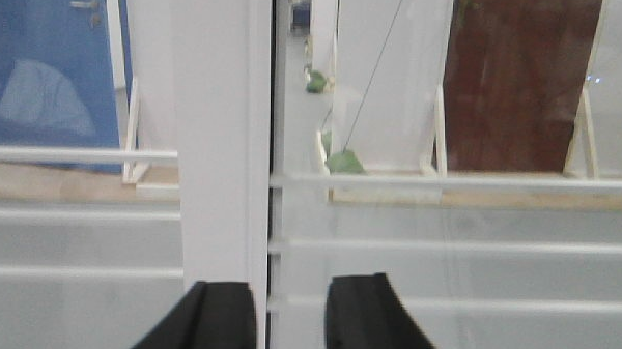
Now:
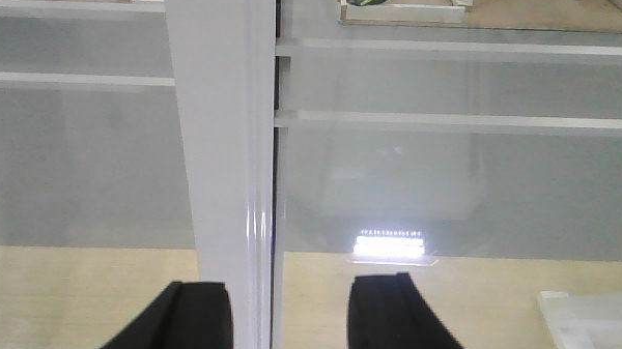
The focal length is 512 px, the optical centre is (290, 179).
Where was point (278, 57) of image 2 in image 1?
[271, 253]
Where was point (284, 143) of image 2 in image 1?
[275, 327]
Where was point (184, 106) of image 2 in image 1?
hidden
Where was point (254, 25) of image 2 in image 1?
[252, 230]
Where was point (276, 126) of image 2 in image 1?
[268, 312]
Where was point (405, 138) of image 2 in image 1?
hidden
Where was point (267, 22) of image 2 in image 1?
[262, 227]
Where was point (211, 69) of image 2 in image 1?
[215, 264]
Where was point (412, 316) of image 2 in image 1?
on the gripper
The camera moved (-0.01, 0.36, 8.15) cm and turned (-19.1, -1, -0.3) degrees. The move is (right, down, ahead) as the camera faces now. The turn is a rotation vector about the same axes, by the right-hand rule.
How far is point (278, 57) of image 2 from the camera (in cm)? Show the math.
Match in image 1: (271, 253)
Lens distortion: small
With the camera's turn undone = (271, 253) rotated by (19.1, 1, 0.3) degrees = (280, 81)
Disparity in y = 81 - 57 = 24 px
Pixels from centre = 81 - 179 = -98 px
Depth = (focal length · move down - pixels from centre · move ahead) / disparity = (512 · 0.36 - (-98) · 8.15) / 24 = (184.32 - (-798.7)) / 24 = 983.02 / 24 = 41.0 cm
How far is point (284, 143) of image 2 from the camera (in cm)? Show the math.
Match in image 1: (275, 327)
Lens distortion: small
With the camera's turn undone = (275, 327) rotated by (19.1, 1, 0.3) degrees = (284, 152)
Disparity in y = 152 - 143 = 9 px, too small to triangulate
Depth by eye ≈ 46.0 cm
